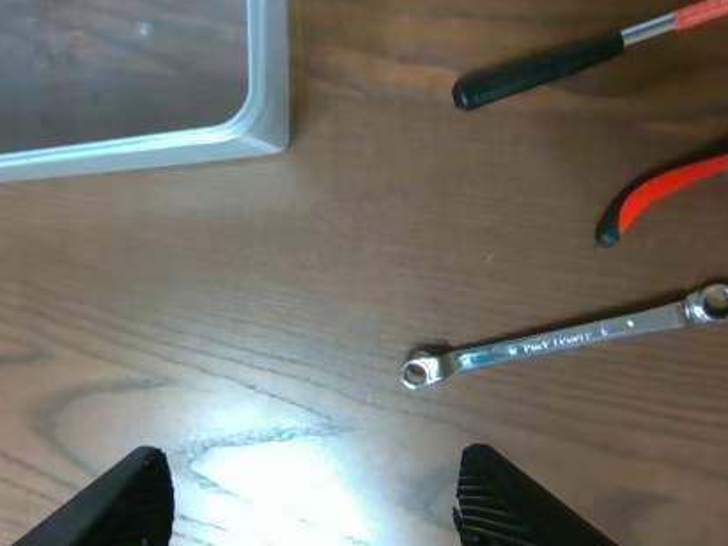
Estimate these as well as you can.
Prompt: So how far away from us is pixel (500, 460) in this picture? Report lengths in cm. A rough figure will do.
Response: 8 cm

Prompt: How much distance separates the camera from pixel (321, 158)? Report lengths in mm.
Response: 319 mm

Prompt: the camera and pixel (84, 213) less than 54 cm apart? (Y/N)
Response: Y

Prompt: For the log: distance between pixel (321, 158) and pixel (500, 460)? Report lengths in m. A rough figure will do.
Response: 0.25 m

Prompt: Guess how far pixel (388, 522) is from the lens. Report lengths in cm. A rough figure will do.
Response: 32 cm

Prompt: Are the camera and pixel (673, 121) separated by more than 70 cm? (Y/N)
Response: N

